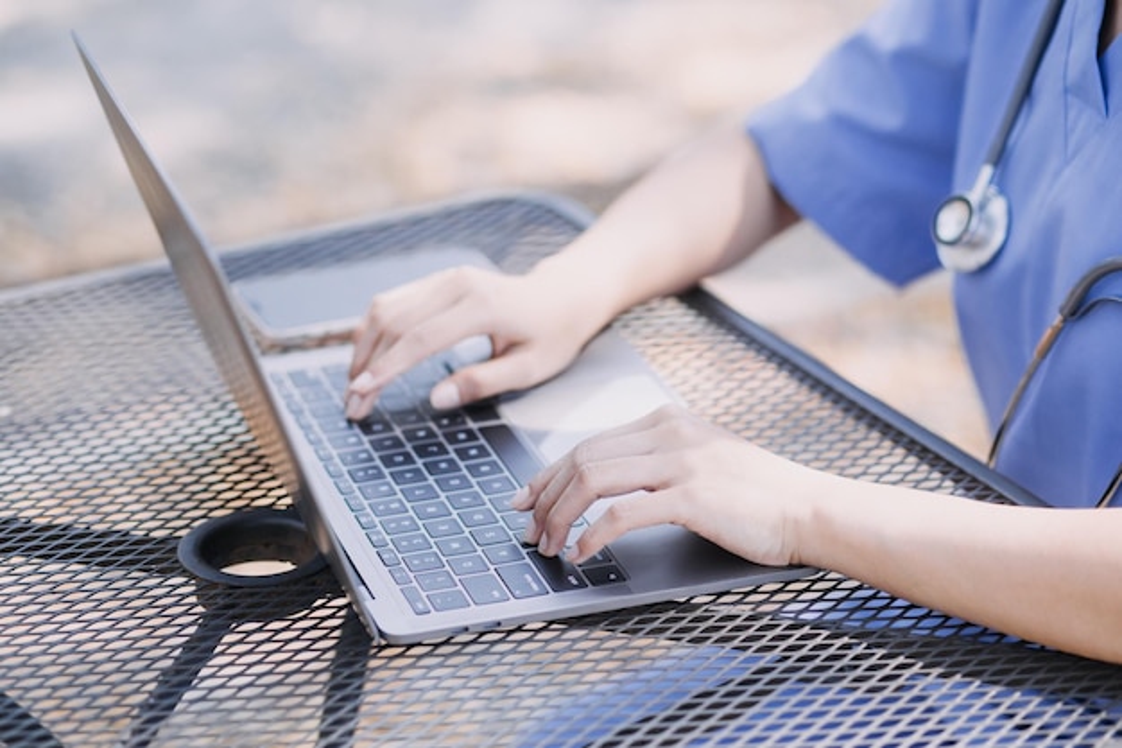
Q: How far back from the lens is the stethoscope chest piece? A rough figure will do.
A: I'd say 1.4 m.
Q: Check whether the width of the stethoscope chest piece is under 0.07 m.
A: Yes.
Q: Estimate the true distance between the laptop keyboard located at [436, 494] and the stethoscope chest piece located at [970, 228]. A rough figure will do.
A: About 0.3 m.
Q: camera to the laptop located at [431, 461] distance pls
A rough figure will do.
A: Looks like 1.3 m.
